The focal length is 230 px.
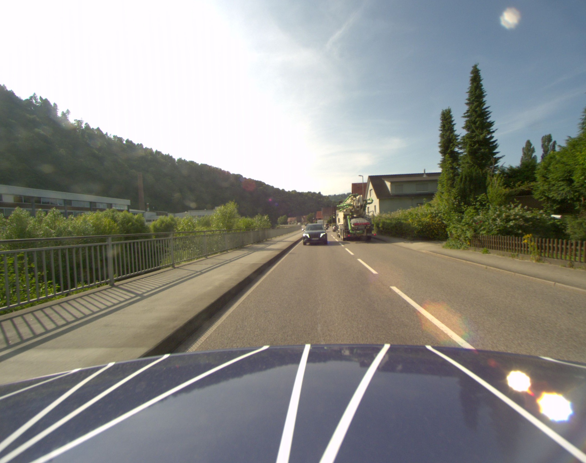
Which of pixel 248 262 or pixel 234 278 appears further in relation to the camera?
pixel 248 262

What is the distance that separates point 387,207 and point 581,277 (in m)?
30.9

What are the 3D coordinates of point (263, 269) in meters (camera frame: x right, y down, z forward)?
(-1.01, 1.34, 8.36)

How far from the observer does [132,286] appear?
21.2ft

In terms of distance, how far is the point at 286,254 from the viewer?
44.1 feet

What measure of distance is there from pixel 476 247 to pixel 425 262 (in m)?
2.39

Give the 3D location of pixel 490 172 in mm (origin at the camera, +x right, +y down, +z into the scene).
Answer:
(19505, -5782, 21688)

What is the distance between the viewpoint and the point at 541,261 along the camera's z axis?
6.57 meters

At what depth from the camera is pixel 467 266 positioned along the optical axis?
7776 mm

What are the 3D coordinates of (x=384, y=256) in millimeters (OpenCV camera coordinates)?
(4553, 1224, 11313)

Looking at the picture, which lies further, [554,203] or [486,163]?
[486,163]

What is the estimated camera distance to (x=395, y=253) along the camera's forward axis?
40.3ft

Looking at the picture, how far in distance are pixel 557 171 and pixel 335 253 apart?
11.0 m

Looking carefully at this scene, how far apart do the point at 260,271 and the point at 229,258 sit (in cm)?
396

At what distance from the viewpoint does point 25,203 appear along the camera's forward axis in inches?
1877

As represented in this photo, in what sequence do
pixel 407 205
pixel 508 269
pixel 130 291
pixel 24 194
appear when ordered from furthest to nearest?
pixel 24 194 → pixel 407 205 → pixel 508 269 → pixel 130 291

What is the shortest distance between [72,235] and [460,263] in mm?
38024

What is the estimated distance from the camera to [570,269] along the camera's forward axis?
573cm

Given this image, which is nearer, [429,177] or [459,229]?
[459,229]

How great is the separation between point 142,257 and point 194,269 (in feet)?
6.46

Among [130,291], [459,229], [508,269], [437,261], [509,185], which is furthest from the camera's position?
[509,185]

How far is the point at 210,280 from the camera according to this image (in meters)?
6.83

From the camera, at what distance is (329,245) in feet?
58.3
